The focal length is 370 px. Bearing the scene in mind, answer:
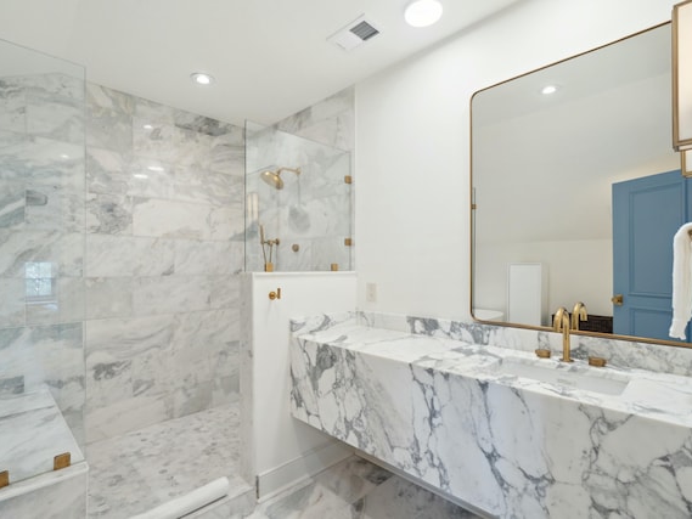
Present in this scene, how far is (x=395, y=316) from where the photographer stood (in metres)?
2.17

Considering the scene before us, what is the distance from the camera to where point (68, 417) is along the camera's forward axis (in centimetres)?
154

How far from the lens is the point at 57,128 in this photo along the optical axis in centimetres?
155

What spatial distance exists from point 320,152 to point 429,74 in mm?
807

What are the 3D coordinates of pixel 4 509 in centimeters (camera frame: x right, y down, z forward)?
(-113, 83, 120)

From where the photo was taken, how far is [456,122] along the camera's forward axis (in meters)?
1.93

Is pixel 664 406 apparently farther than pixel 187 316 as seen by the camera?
No

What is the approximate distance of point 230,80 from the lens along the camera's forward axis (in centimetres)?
244

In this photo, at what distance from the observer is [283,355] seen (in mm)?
2005

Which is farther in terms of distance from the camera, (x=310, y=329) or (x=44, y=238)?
(x=310, y=329)

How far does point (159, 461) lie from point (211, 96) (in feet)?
7.99

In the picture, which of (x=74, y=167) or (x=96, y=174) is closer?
(x=74, y=167)

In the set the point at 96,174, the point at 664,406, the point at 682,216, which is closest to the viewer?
the point at 664,406

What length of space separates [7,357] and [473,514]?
2137 mm

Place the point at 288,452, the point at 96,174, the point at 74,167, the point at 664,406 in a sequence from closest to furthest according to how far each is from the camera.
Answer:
the point at 664,406 < the point at 74,167 < the point at 288,452 < the point at 96,174

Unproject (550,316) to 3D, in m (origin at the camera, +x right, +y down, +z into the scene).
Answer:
(0.89, 0.25, 1.60)

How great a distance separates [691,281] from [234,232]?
2898 mm

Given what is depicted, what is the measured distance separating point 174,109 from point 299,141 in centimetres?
121

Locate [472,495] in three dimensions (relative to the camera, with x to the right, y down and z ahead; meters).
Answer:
(0.44, 0.82, 1.27)

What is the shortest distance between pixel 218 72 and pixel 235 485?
242cm

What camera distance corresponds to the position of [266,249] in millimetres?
2144

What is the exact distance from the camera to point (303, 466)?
2064mm

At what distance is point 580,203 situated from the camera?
152cm
